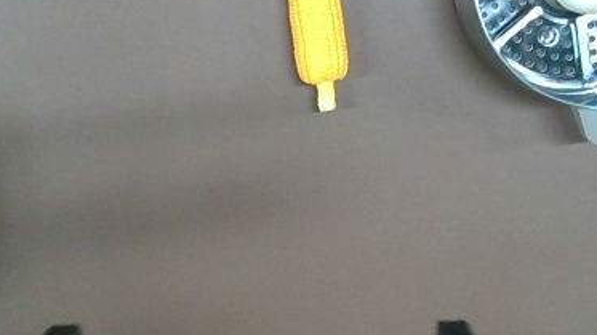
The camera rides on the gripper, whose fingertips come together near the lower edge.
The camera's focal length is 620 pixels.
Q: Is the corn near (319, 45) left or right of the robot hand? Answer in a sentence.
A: The answer is right.
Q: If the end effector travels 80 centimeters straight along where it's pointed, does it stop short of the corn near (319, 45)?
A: No
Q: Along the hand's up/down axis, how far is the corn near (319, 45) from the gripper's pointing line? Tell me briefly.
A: 6.9 centimeters up in the wrist view.
